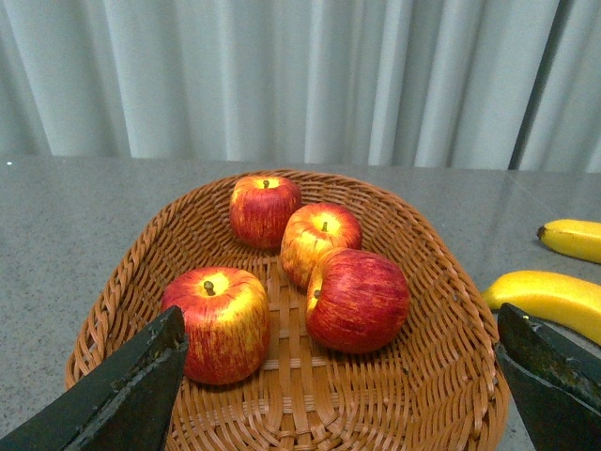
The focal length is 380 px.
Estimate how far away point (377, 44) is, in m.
0.566
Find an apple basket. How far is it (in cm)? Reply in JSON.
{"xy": [428, 392], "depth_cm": 22.4}
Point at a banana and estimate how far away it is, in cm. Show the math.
Location: (570, 237)
Edges: (568, 255), (572, 219)
Span in the image = √((572 - 568)² + (255 - 219)²) = 36 px
Physical span ≈ 3.8 cm
Distance from the camera = focal length · physical span / span in the image = 380 · 3.8 / 36 = 40.1 cm
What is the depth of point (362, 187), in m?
0.388
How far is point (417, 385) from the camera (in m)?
0.236
